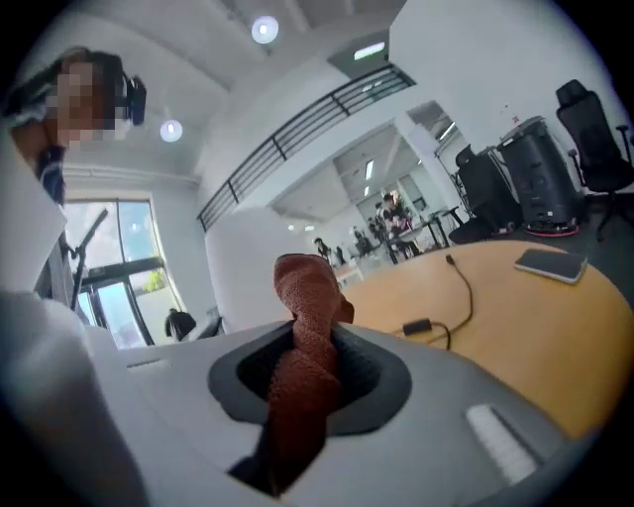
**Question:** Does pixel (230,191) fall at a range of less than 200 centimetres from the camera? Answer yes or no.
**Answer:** No.

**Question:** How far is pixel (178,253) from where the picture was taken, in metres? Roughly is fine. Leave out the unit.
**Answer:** 2.95

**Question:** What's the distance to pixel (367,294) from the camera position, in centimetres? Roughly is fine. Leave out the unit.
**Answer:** 62

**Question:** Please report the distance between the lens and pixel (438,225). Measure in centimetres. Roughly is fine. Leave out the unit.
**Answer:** 196

